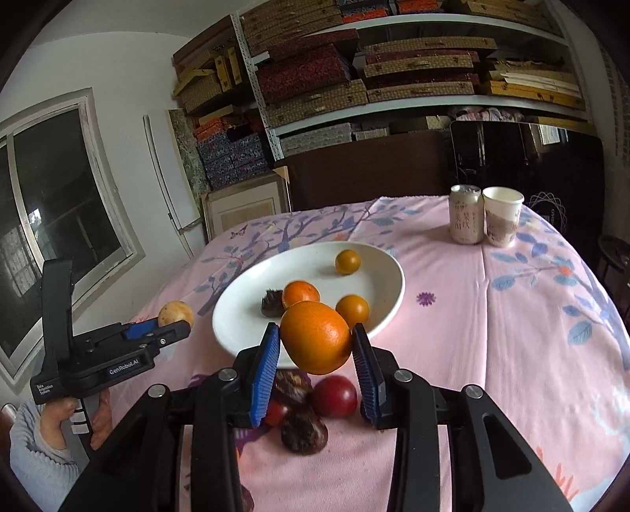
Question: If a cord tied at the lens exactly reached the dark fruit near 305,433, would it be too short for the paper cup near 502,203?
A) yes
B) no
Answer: A

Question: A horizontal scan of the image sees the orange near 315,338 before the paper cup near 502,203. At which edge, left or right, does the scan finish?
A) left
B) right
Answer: B

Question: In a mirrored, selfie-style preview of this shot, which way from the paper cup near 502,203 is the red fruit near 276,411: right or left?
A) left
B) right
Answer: B

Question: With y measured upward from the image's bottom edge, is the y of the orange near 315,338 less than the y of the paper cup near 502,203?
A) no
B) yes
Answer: B

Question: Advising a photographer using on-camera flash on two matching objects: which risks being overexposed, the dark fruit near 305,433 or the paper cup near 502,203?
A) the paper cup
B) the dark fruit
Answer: B

